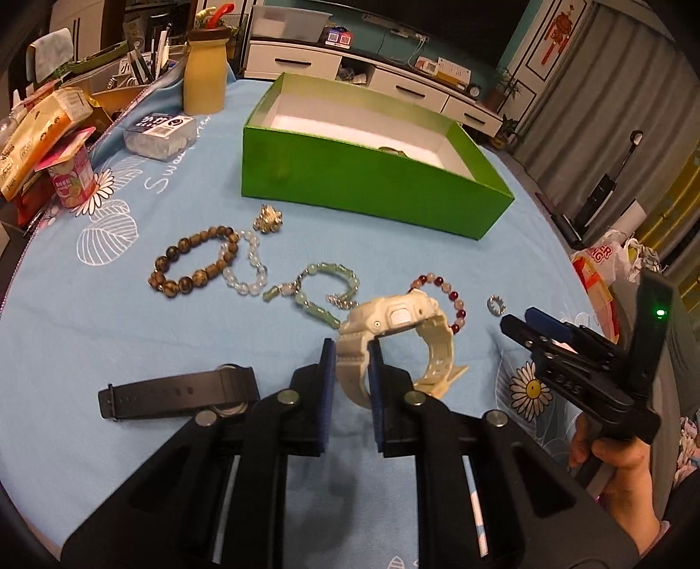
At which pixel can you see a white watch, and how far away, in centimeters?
(394, 320), 11.4 centimeters

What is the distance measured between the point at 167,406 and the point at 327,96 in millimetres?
395

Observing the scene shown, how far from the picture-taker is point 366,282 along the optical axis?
0.703ft

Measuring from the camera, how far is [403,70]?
1396 millimetres

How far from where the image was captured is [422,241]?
0.867ft

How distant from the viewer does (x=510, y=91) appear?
1.662 meters

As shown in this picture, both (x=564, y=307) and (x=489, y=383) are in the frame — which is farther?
(x=564, y=307)

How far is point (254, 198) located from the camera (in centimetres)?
23.1

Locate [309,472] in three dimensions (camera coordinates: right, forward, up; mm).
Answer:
(-23, 125, -113)

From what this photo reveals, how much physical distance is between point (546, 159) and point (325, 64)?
6.939 ft

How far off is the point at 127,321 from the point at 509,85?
2.780 meters

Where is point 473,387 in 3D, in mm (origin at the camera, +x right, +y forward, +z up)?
(99, 187, -88)

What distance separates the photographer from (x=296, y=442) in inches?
2.57

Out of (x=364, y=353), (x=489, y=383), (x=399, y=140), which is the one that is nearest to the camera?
(x=364, y=353)

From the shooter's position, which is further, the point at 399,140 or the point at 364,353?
the point at 399,140

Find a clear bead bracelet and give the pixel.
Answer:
(247, 267)

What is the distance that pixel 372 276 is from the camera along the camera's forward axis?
21.9 centimetres

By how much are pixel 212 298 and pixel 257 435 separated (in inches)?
5.15

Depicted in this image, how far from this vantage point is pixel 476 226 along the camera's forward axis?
0.279 meters
